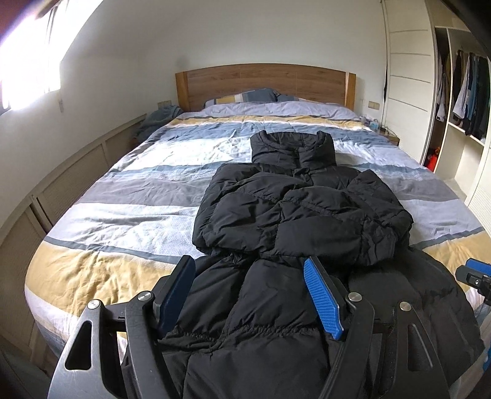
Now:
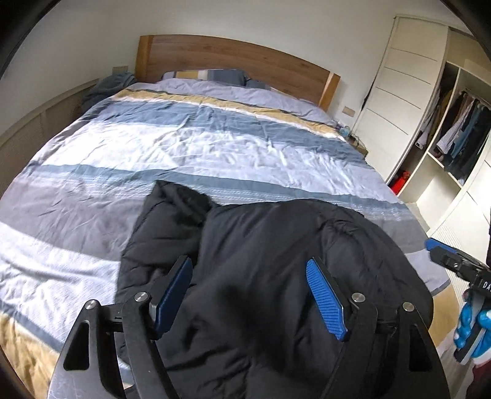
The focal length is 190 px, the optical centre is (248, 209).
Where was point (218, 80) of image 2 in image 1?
[253, 100]
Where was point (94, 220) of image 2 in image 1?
[179, 188]
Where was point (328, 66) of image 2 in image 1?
[342, 67]
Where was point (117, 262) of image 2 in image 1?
[197, 207]
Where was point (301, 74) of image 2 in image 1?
[321, 80]
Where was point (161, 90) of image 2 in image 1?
[207, 115]
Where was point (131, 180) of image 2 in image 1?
[202, 169]
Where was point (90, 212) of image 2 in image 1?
[175, 185]
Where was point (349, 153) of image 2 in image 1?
[374, 138]
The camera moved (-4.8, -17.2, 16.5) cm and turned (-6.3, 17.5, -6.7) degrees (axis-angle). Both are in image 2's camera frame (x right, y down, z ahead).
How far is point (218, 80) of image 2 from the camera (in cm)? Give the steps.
Same point in image 1: (253, 100)
Lens distortion: too large to triangulate
Estimated depth ~ 121.7 cm
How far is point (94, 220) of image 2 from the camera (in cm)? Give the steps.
Same point in image 1: (179, 188)
Lens distortion: too large to triangulate
Estimated depth ~ 28.4 cm
